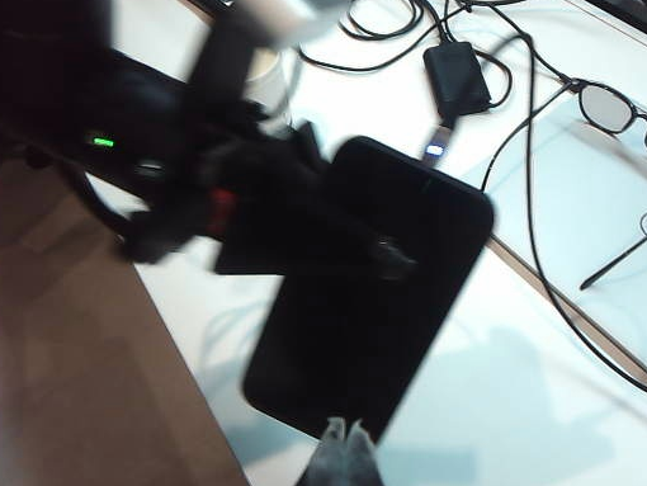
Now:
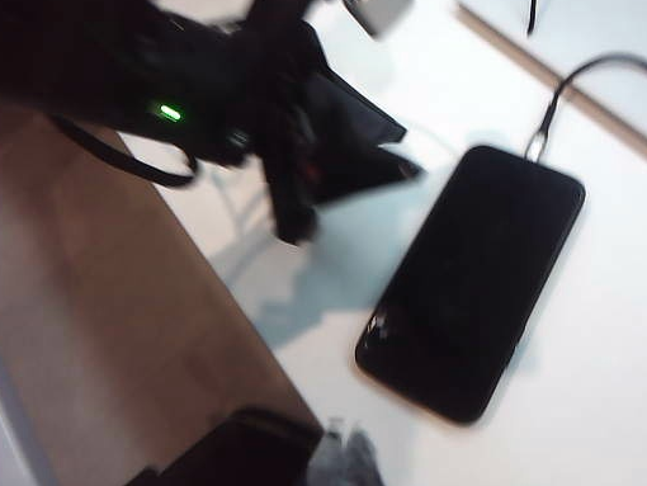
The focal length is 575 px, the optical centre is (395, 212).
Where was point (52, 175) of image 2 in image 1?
[29, 297]
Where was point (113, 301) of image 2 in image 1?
[65, 435]
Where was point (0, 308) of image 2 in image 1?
out of view
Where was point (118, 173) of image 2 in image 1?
[96, 301]
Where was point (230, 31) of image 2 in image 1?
moved
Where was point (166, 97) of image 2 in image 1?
moved
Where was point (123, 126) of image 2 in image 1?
moved
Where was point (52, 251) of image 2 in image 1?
[12, 376]
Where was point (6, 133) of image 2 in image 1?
out of view
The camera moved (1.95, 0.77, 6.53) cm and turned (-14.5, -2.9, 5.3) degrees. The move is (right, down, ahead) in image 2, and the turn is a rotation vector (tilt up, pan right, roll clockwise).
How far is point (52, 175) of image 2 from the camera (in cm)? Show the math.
In image 1: (29, 297)
Lens distortion: small
Without the rotation = (29, 297) rotated by (14.5, 2.9, -5.3) degrees = (75, 181)
Shift in x = 75 - 52 = 23 px
Pixels from centre = 75 - 395 = -320 px
Depth = (focal length * move right - pixels from centre * move ahead) / shift = (575 * 1.95 - (-320) * 6.53) / 23 = (1121.25 - (-2089.6)) / 23 = 3210.85 / 23 = 139.6 cm
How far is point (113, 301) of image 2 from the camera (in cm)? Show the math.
In image 1: (65, 435)
Lens distortion: small
Without the rotation = (65, 435) rotated by (14.5, 2.9, -5.3) degrees = (136, 301)
Shift in x = 136 - 113 = 23 px
Pixels from centre = 136 - 395 = -259 px
Depth = (focal length * move right - pixels from centre * move ahead) / shift = (575 * 1.95 - (-259) * 6.53) / 23 = (1121.25 - (-1691.27)) / 23 = 2812.52 / 23 = 122.3 cm
